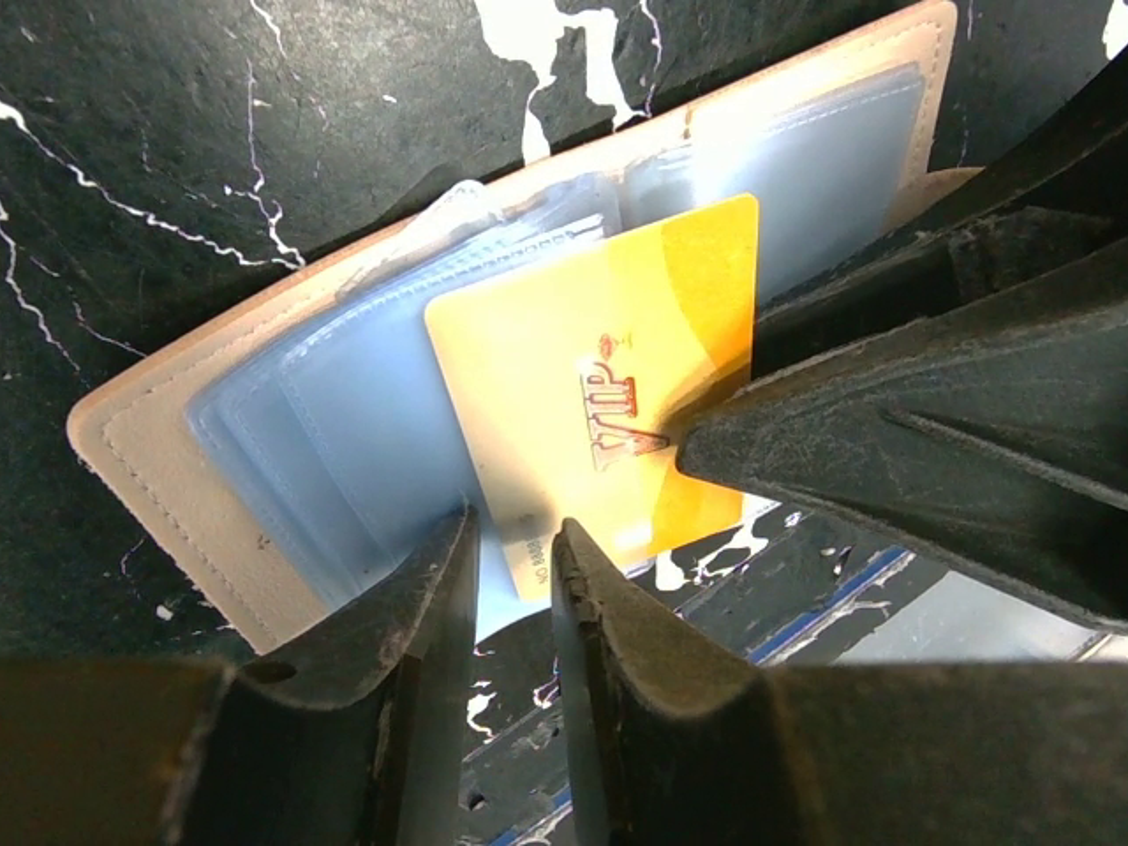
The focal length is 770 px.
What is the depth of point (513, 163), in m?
0.116
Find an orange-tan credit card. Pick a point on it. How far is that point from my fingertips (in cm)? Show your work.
Where the fingertips would meet: at (508, 521), depth ≈ 14.9 cm
Orange-tan credit card: at (593, 344), depth ≈ 12.8 cm
Forward = object depth - fingertip depth = 12.8 - 14.9 = -2.1 cm
Right of the fingertips ≈ 1.5 cm
Down from the fingertips ≈ -3.2 cm
Total distance = √(forward² + right² + down²) = √((-2.1)² + 1.5² + (-3.2)²) = 4.1 cm
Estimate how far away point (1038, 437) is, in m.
0.121
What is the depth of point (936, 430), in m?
0.123
